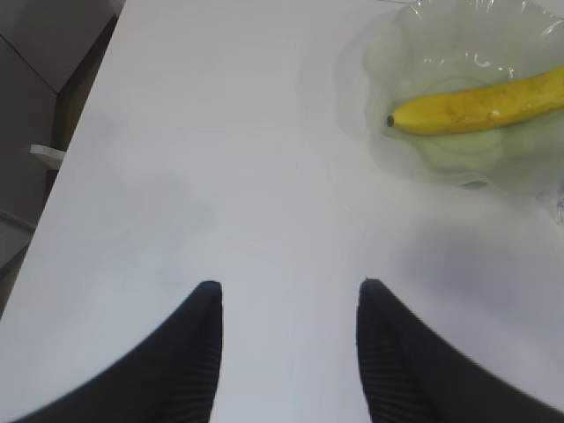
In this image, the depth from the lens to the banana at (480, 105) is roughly 40.3cm.
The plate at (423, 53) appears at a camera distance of 44.7cm.
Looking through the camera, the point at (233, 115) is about 45.5cm away.
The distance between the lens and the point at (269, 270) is 39.5cm.
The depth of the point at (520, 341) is 36.2cm.
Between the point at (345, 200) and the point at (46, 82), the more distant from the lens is the point at (46, 82).
